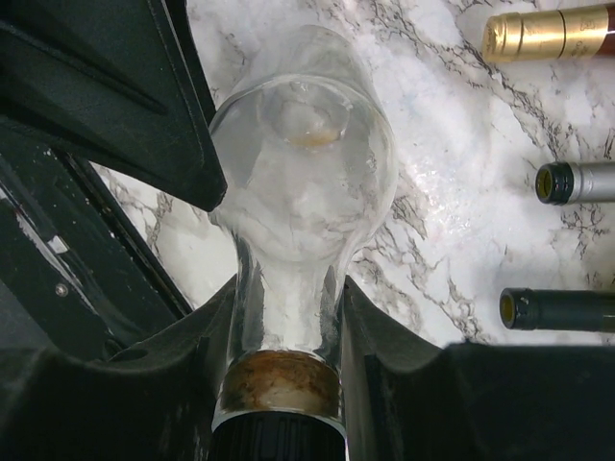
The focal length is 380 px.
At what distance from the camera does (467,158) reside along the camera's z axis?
28.8cm

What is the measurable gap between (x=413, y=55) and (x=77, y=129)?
0.242 metres

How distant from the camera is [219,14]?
284 millimetres

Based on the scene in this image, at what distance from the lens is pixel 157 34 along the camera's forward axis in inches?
4.23

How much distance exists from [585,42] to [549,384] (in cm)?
27.2

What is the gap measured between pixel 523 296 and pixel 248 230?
8.52 inches

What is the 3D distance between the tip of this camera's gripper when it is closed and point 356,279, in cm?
17.5

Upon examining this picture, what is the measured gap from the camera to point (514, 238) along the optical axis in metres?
0.297

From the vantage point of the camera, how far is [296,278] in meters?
0.118

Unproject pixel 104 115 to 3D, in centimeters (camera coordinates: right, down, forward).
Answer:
(-6.2, -3.5, 11.2)

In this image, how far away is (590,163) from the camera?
9.25 inches

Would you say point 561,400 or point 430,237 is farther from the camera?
point 430,237

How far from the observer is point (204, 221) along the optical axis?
0.321 metres

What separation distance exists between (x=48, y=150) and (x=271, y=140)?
0.926ft

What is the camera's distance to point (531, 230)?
294mm

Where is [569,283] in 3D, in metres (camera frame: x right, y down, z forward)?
(0.209, 0.041, 0.300)

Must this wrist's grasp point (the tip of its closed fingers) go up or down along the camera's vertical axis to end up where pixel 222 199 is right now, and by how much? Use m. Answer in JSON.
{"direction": "up", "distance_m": 0.032}

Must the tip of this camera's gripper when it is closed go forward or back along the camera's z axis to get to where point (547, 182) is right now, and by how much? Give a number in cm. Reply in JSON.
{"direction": "forward", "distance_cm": 9.2}

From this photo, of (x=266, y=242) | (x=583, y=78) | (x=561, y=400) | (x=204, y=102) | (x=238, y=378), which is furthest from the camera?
(x=583, y=78)

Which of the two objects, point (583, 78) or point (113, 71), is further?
point (583, 78)

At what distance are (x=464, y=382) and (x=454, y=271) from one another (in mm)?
295

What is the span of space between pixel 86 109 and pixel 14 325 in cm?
35.6

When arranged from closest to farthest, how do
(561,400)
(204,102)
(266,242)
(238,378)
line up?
(561,400), (238,378), (266,242), (204,102)

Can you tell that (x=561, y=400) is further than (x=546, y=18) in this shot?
No

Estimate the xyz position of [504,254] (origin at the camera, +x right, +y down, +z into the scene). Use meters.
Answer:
(0.155, 0.017, 0.301)

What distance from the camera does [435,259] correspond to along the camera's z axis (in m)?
0.307

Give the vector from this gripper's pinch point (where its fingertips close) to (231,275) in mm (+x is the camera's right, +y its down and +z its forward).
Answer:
(-63, 17, 180)
